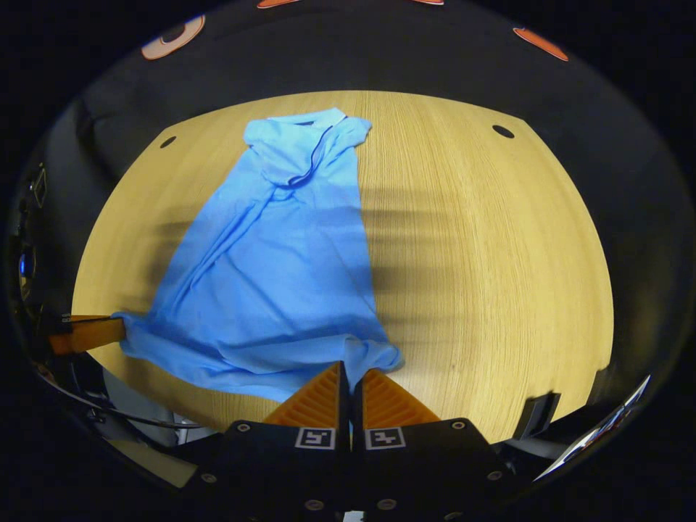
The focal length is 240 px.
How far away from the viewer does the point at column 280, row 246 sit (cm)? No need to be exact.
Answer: approx. 24 cm
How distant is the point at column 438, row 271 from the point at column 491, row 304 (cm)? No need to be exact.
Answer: approx. 7 cm
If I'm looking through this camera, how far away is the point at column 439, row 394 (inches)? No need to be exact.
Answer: approx. 7 in
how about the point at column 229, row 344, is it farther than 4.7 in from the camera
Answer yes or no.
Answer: yes
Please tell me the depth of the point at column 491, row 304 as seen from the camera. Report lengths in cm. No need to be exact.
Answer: approx. 21 cm
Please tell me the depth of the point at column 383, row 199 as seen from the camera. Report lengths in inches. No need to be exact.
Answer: approx. 11 in
